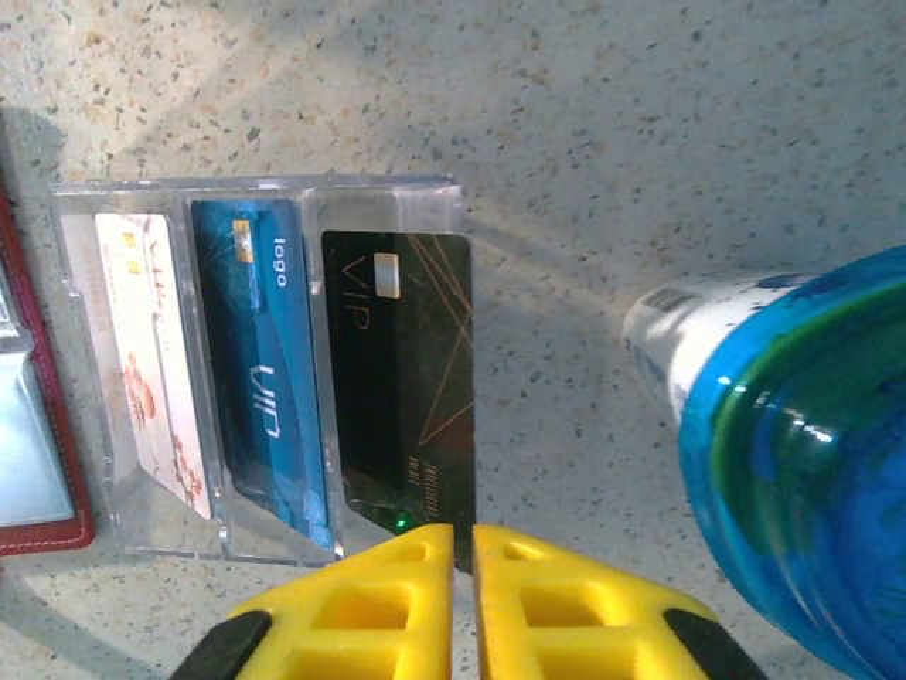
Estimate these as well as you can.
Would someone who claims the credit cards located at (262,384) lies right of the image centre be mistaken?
yes
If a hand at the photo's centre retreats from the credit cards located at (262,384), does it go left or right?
right
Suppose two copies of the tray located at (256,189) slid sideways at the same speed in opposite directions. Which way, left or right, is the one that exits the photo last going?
right
